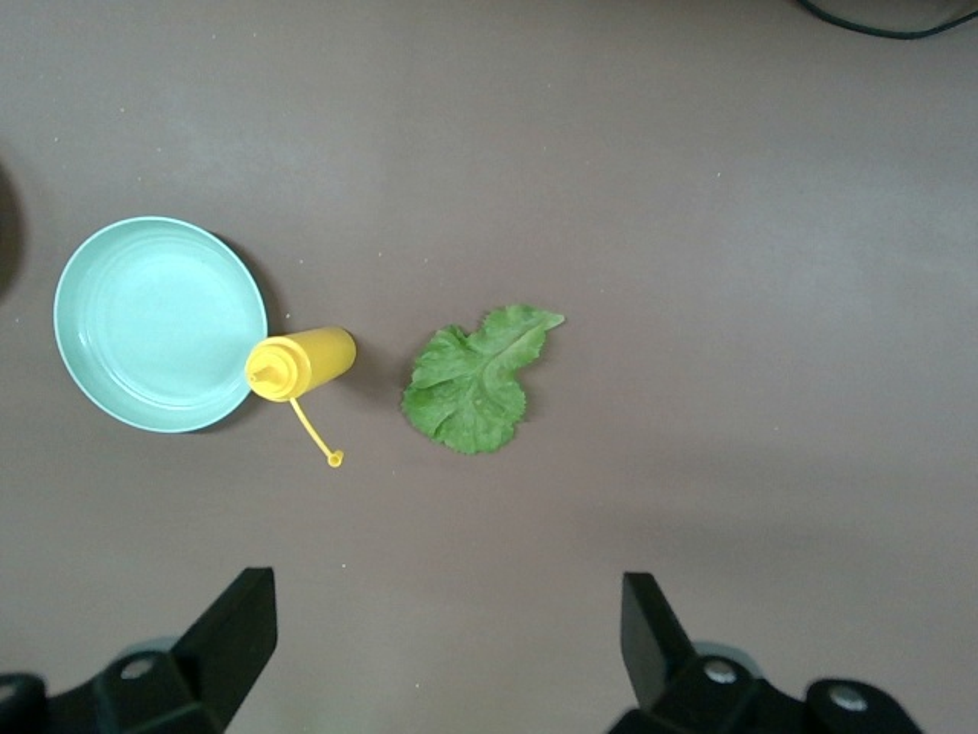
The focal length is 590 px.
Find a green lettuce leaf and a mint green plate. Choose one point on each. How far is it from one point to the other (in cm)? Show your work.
Green lettuce leaf: pixel (476, 375), depth ≈ 55.1 cm
Mint green plate: pixel (153, 323), depth ≈ 55.8 cm
Gap in the image plane ≈ 31.1 cm
Depth gap = 55.8 - 55.1 = 0.7 cm
Total distance = √(gap in the image plane² + depth gap²) = √(31.1² + 0.7²) = 31.1 cm
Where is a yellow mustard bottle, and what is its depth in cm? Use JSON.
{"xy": [300, 364], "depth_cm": 42.3}
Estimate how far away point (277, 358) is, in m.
0.41
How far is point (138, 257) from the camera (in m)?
0.55
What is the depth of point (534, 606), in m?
0.60
